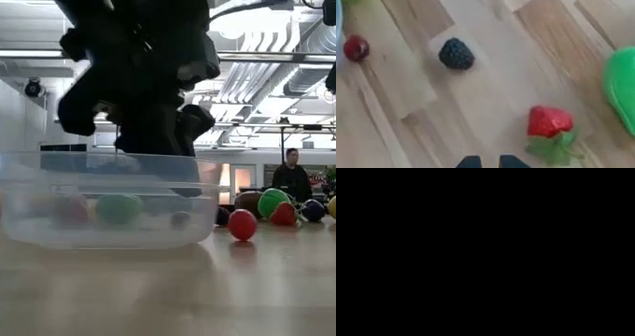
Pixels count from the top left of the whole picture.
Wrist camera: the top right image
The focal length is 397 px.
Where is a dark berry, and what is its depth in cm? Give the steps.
Location: (457, 53)
Edges: (443, 43), (469, 68)
Span in pixels = sqrt((469 - 443)^2 + (68 - 43)^2) = 36 px
Physical span: about 2.7 cm
Distance from the camera = focal length * physical span / span in pixels = 397 * 2.7 / 36 = 29.8 cm
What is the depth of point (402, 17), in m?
0.34
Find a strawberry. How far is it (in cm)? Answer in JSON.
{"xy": [549, 122], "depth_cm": 26.2}
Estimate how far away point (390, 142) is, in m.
0.31
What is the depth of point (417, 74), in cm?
32.3
